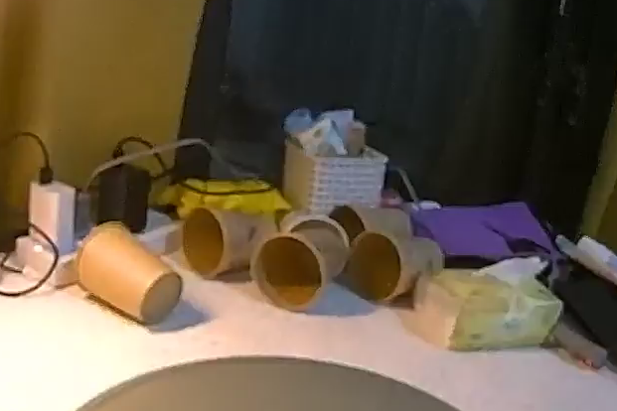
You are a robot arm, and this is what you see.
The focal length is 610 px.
**Question:** For a two-finger grasp, how wide is the brown paper cup at (117, 271), in inches? Return JSON.
**Answer:** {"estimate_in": 2.4}

**Question:** Tell me how far it is between the white basket at (316, 182) and the brown paper cup at (117, 271). Give it in inches. Return JSON.
**Answer:** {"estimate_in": 10.8}

**Question:** From this vantage point, how far off is the brown paper cup at (117, 271), in inches? Return JSON.
**Answer:** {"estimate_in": 19.9}

